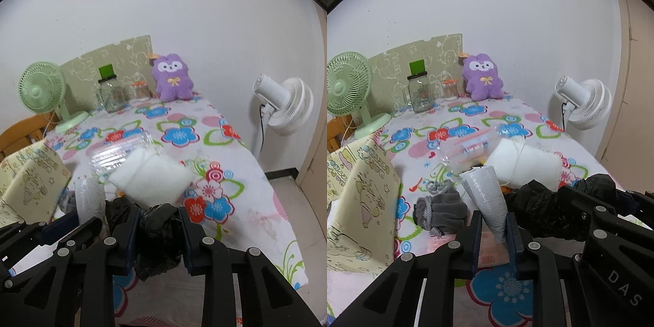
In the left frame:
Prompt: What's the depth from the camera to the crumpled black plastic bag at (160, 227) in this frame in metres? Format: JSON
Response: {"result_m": 0.091}

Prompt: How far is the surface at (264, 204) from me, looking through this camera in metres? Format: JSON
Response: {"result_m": 0.171}

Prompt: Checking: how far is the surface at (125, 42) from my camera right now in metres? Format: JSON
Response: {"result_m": 0.486}

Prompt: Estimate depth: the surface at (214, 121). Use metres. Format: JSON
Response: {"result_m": 0.362}

